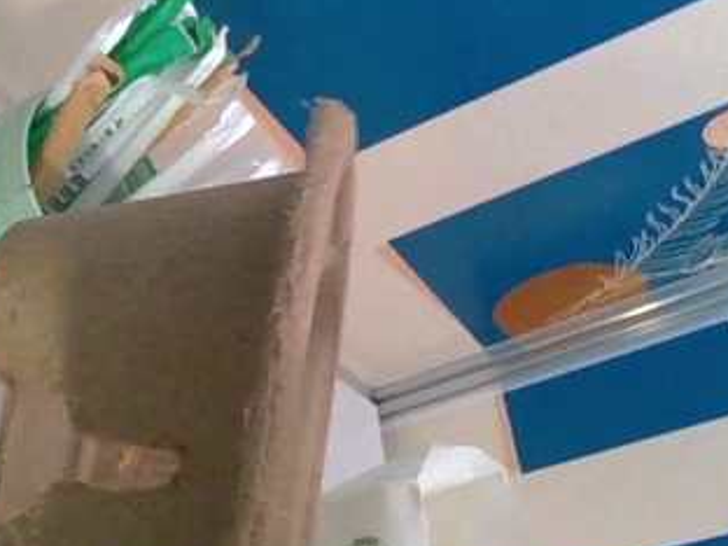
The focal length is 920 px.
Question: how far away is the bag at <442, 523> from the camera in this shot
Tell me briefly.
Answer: 31.8 cm.

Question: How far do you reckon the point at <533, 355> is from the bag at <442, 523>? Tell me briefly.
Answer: About 74.0 cm apart.

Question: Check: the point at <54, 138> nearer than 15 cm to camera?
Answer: no

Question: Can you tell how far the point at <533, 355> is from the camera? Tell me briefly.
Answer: 104.0 cm, roughly.

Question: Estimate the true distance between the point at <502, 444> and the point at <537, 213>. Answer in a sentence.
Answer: I'd say 30.4 cm.

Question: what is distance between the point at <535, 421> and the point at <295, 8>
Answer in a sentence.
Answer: My estimate is 58.2 cm.

